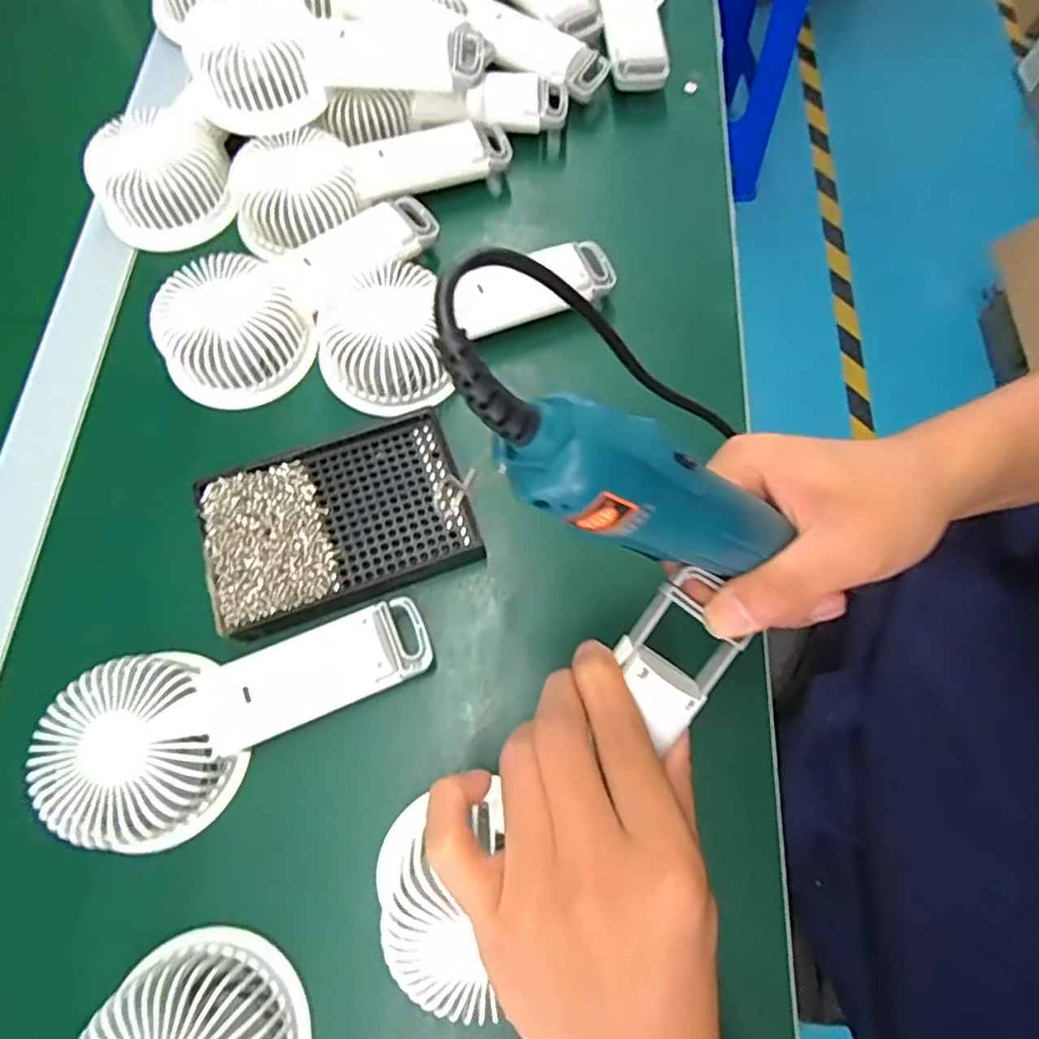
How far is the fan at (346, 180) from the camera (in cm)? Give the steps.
Edges: (234, 204), (510, 146)
Actual size ≈ 18.5 cm
Size in the image = √((510 - 234)² + (204 - 146)²) = 282 px
Focal length ≈ 620 px
Depth = focal length · actual size / size in the image = 620 · 18.5 / 282 = 40.7 cm
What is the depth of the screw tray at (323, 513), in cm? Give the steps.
Edges: (208, 593), (471, 505)
Actual size ≈ 15.0 cm
Size in the image = √((471 - 208)² + (593 - 505)²) = 277 px
Depth = focal length · actual size / size in the image = 620 · 15.0 / 277 = 33.6 cm
